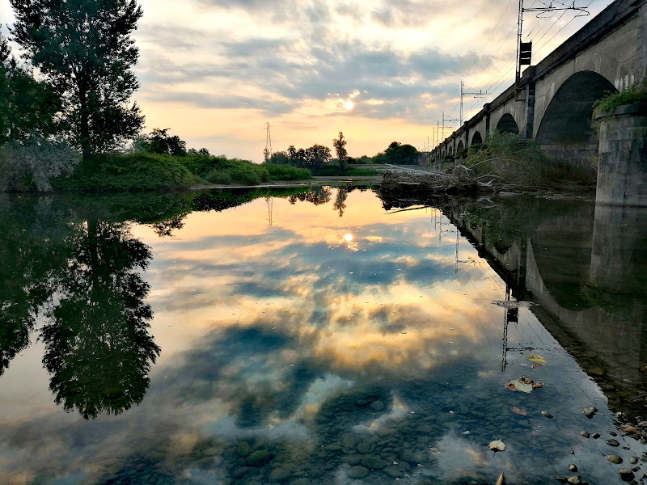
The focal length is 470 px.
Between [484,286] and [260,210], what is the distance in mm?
13706

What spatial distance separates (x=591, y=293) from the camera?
5949mm

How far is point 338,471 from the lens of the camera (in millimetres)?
2547

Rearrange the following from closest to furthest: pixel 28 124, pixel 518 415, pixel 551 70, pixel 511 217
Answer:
pixel 518 415 → pixel 511 217 → pixel 551 70 → pixel 28 124

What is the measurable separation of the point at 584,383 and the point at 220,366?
2.85 m

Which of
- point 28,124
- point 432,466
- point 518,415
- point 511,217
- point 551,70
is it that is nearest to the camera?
point 432,466

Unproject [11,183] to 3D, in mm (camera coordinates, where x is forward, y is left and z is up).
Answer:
(30266, 20093, 3779)

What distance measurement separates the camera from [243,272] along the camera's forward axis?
299 inches

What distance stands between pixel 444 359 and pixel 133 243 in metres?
8.47

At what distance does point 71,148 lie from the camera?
32.4 meters

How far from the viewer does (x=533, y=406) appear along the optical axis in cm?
319

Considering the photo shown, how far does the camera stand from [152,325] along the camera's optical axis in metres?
5.02

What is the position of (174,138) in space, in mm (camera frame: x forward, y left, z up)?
(54500, 17316, 12060)

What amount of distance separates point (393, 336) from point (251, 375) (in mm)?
1505

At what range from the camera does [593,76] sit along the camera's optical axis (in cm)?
2064

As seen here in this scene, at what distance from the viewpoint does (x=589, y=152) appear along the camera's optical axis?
84.6 feet

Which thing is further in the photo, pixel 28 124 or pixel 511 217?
pixel 28 124

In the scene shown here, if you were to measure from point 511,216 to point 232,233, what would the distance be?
874 cm

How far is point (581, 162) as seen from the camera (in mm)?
26062

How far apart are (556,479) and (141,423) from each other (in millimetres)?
2478

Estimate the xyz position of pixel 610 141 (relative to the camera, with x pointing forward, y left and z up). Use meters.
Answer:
(15.32, -9.35, 3.28)

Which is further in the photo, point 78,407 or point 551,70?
point 551,70

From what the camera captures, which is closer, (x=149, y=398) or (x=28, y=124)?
(x=149, y=398)
